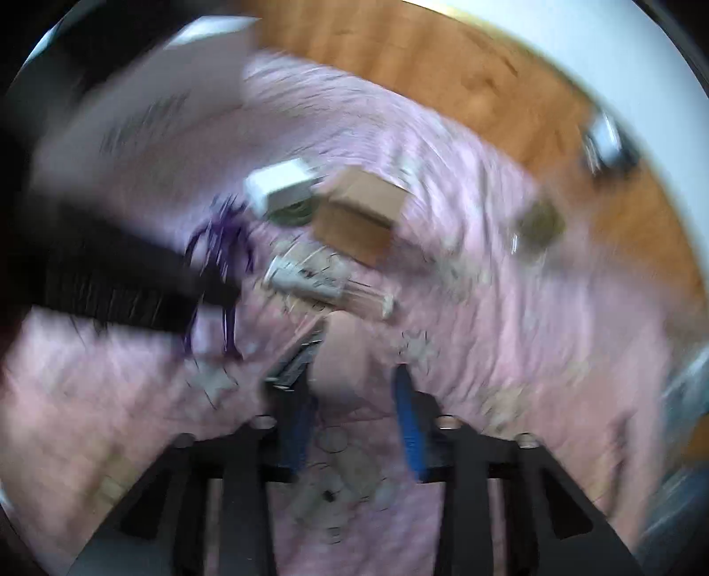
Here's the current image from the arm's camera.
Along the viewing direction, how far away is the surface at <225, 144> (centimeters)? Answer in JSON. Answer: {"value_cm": 22.1}
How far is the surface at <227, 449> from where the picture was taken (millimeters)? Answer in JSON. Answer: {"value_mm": 63}
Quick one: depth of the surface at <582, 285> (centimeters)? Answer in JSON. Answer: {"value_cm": 28.3}
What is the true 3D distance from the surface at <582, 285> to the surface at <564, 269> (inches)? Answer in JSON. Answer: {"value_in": 1.8}
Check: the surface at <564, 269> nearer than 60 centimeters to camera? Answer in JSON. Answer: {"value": true}
